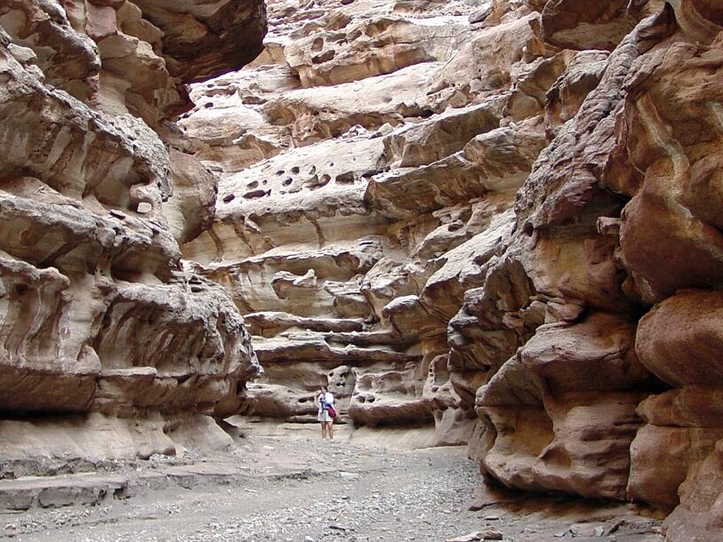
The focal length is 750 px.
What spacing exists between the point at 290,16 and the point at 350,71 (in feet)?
54.1

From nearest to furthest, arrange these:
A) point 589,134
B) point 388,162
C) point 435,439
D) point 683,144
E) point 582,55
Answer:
point 683,144 < point 589,134 < point 582,55 < point 435,439 < point 388,162

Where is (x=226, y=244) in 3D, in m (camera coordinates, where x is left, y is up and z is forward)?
(6.37, 1.25, 35.16)

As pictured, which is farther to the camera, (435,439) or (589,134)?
(435,439)

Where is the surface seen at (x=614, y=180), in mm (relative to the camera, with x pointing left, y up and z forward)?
(-2935, 1052, 8692)

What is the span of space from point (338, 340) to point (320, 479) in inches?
561

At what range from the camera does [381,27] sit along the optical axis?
4353 centimetres

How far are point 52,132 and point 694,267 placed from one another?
11.1 m

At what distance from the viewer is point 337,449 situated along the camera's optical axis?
21.6 m

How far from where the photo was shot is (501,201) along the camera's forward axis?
91.8 feet

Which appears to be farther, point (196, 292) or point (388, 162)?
point (388, 162)

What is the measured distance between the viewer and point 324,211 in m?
33.0

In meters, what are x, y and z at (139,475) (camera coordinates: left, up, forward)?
(3.68, -3.37, 12.57)

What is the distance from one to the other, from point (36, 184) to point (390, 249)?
65.2 ft

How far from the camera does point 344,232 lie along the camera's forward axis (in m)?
33.3

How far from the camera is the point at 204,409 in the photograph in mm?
18880

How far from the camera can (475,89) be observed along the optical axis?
3247 centimetres

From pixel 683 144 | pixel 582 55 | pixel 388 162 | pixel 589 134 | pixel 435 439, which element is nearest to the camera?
pixel 683 144

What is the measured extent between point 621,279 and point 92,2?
555 inches

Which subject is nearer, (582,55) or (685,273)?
(685,273)

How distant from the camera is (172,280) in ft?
56.9

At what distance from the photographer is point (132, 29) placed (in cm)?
1881

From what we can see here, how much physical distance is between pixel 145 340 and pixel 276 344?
1397 centimetres
